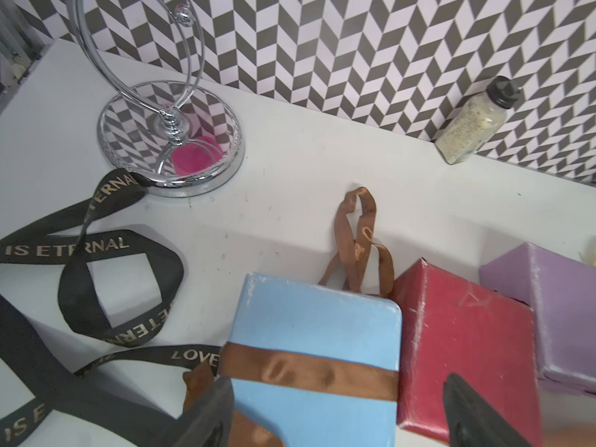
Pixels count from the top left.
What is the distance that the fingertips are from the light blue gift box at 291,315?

10.4 centimeters

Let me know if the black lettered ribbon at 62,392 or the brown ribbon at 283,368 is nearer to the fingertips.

the brown ribbon

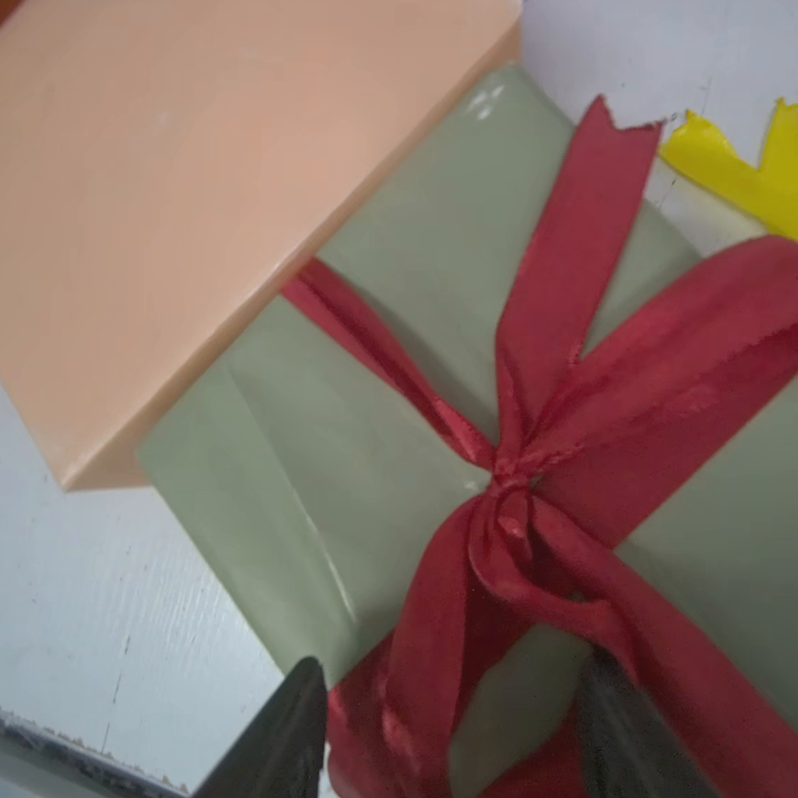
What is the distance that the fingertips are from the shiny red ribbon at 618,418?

6.1 centimeters

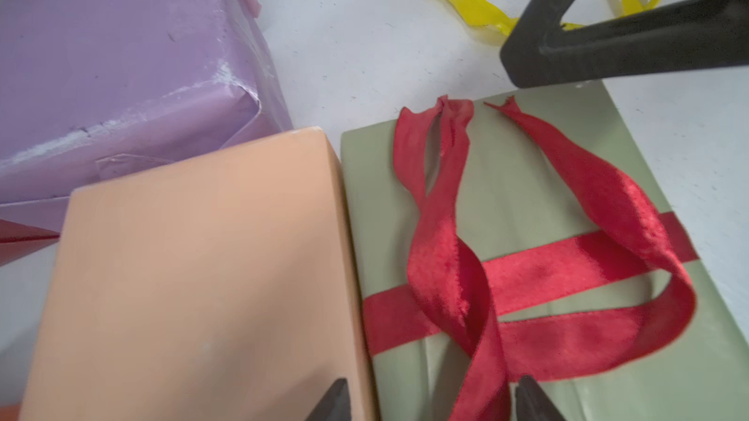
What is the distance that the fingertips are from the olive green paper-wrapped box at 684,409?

8.8 centimeters

